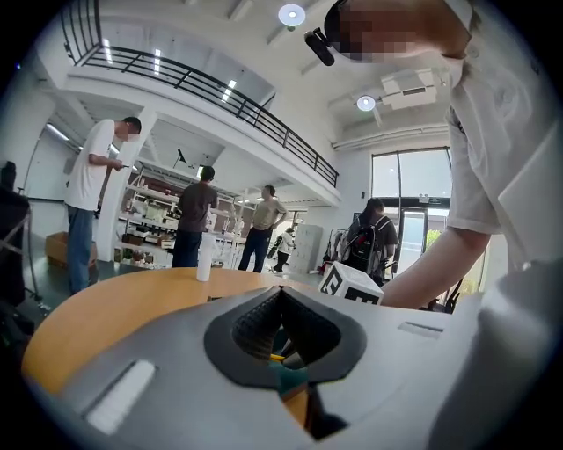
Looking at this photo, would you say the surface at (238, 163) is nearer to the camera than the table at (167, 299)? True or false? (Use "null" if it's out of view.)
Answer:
False
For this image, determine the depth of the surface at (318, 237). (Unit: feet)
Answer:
15.3
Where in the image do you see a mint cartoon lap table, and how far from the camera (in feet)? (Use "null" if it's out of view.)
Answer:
null
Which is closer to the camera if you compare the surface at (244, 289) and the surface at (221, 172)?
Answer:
surface at (244, 289)
